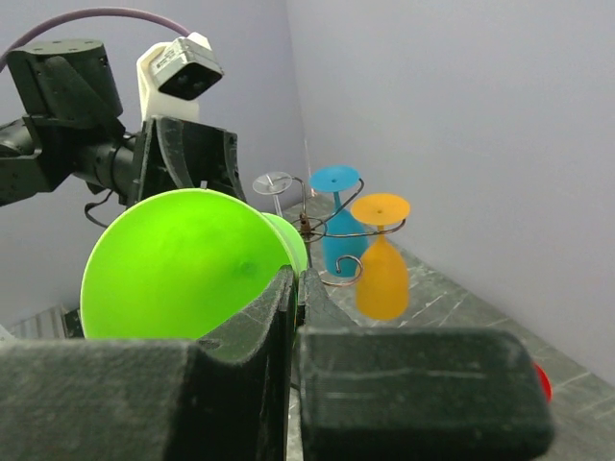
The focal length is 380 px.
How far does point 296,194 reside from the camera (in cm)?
115.1

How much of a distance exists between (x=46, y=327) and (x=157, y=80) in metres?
0.791

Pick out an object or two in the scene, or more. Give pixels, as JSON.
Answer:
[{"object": "blue glass", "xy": [336, 221]}, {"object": "orange glass", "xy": [382, 274]}]

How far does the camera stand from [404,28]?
657mm

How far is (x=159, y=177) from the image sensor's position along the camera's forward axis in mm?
296

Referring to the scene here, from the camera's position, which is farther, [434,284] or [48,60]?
[434,284]

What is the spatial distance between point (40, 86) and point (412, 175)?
65.2 cm

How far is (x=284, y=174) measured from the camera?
59.5 centimetres

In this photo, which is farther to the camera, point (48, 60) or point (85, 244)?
point (85, 244)

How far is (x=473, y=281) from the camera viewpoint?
30.80 inches

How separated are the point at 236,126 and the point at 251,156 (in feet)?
0.303

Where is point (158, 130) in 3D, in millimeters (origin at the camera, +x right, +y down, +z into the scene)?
(-118, -73, 283)

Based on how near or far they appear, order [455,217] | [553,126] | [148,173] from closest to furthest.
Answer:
[148,173] → [553,126] → [455,217]

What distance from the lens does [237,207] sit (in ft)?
0.512

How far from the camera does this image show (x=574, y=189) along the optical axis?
53.5 centimetres

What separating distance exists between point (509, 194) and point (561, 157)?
10.9 cm

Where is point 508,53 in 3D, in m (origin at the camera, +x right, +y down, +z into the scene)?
(0.277, -0.249, 0.533)

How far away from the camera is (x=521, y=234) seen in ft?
2.103
